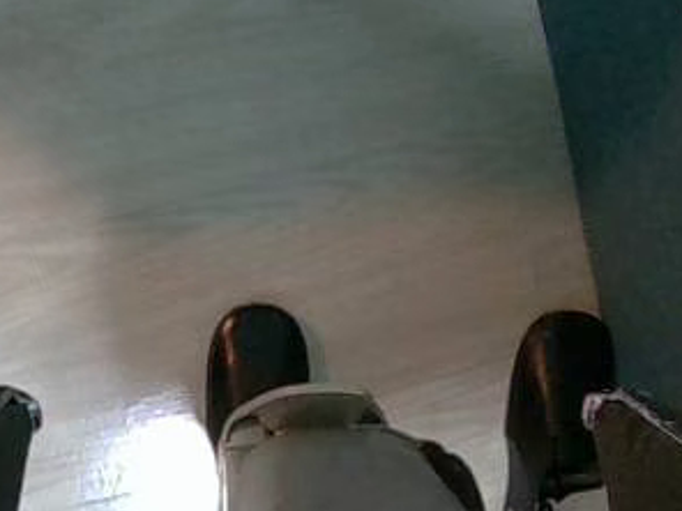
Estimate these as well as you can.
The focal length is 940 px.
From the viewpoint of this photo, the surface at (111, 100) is 59.7 cm away.
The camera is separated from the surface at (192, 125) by 60.1 cm.
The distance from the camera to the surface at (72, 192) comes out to 58.3 cm.
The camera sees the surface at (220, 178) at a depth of 60.3 cm.
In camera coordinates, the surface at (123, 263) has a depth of 58.4 cm.
